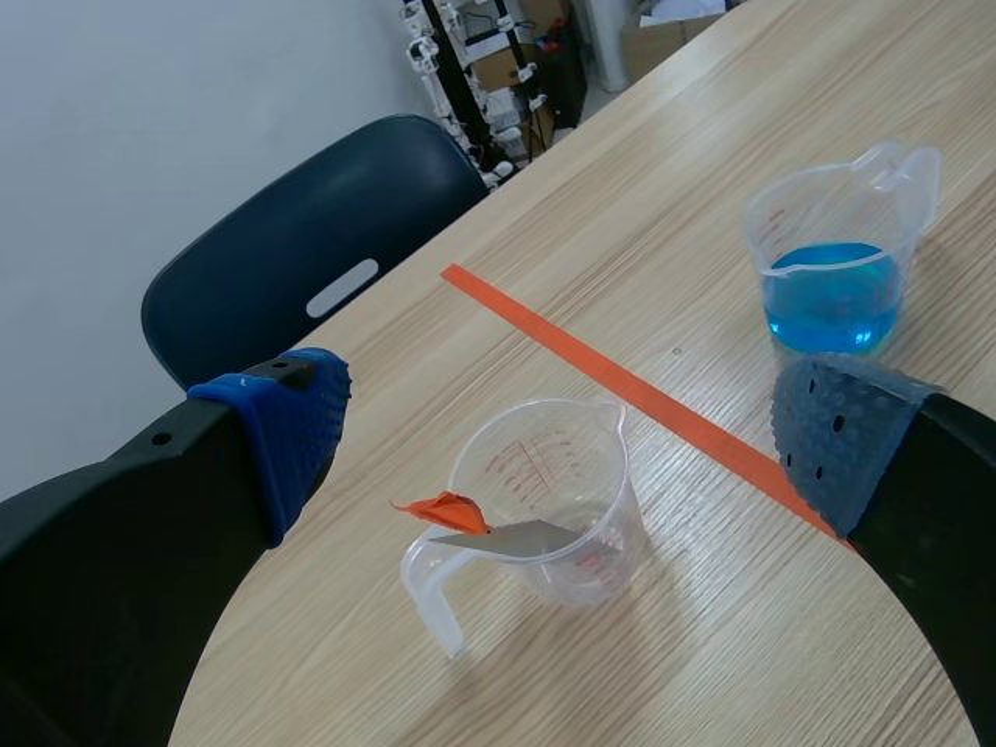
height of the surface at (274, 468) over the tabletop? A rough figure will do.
26 centimeters.
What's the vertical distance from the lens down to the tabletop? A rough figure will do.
32 centimeters.
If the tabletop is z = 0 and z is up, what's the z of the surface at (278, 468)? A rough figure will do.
26 centimeters.
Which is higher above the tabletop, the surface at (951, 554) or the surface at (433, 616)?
The surface at (951, 554).
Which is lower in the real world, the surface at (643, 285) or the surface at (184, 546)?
The surface at (643, 285).
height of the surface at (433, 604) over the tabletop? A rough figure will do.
5 centimeters.
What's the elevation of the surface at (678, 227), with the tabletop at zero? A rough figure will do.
0 centimeters.
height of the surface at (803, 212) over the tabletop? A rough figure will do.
6 centimeters.
